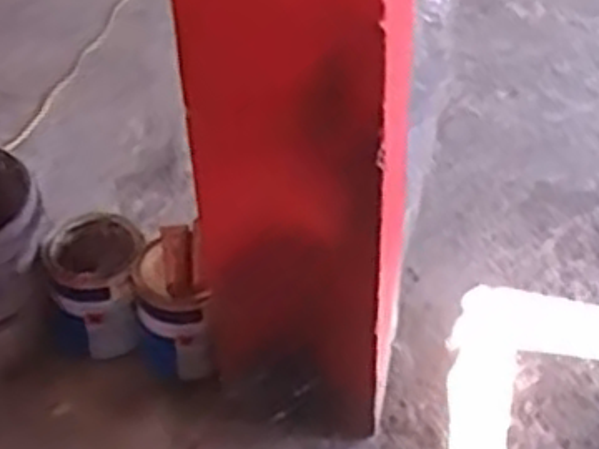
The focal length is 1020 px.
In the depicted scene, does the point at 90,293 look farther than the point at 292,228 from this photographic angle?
Yes

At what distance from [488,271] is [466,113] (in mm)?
538

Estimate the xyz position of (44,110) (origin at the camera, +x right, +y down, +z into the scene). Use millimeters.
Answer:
(-545, -248, 2283)

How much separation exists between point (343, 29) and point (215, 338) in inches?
25.37

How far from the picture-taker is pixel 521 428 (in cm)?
172.6

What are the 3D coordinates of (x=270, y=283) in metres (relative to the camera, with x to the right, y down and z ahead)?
(-0.042, 0.089, 1.568)

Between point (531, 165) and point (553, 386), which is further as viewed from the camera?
point (531, 165)

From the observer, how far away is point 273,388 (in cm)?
169.1

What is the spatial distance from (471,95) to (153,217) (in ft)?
2.736

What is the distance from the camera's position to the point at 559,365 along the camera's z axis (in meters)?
1.813

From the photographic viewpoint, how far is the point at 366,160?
1.365m

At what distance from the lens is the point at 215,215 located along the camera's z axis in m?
1.497

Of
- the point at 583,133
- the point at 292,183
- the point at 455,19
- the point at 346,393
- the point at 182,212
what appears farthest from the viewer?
the point at 455,19

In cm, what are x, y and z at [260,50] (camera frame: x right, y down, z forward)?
(-4.8, -21.4, 126.6)

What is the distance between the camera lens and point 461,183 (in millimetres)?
2161

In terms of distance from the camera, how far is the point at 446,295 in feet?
6.364

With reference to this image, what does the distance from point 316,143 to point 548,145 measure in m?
1.044

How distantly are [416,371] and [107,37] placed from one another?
1.278 metres

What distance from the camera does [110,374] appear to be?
1.737 metres

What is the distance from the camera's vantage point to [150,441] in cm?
167.6

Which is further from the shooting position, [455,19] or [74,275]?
[455,19]

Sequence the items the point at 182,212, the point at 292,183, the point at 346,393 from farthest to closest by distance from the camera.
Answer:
the point at 182,212
the point at 346,393
the point at 292,183

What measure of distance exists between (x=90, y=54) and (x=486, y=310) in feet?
4.047
